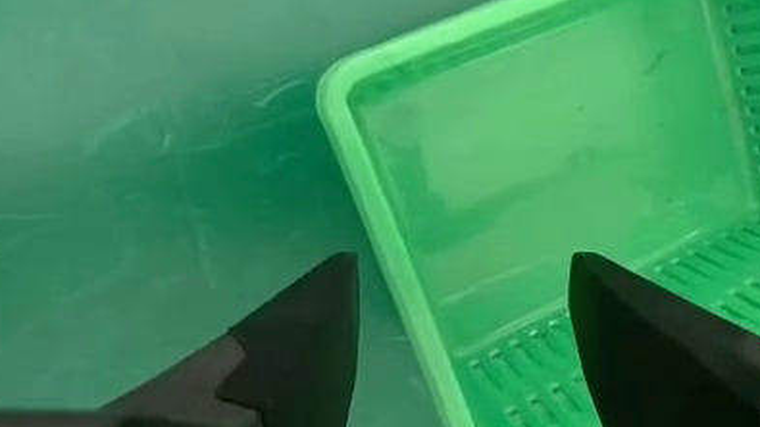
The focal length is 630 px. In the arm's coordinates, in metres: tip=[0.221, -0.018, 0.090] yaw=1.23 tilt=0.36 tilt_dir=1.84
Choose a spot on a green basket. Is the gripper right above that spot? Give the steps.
Green basket: at (664, 116)
Where the gripper would land: (416, 247)
Offset right in the picture ≈ 0.106 m
Offset up in the picture ≈ 0.024 m
Picture right, in the arm's axes = (cos(yaw), sin(yaw)) = (cos(1.23), sin(1.23)) = (0.334, 0.942)
Picture up, in the arm's axes = (-sin(yaw), cos(yaw)) = (-0.942, 0.334)
Move = offset right × picture right + offset up × picture up = 0.106 × (0.334, 0.942) + 0.024 × (-0.942, 0.334) = (0.013, 0.108) m
Goal = tip + move = (0.221, -0.018) + (0.013, 0.108) = (0.234, 0.090) m
Length of the move = √(0.013² + 0.108²) = 0.109 m
Lined up (within 0.02 m)? 0.109 ≥ 0.02, so no
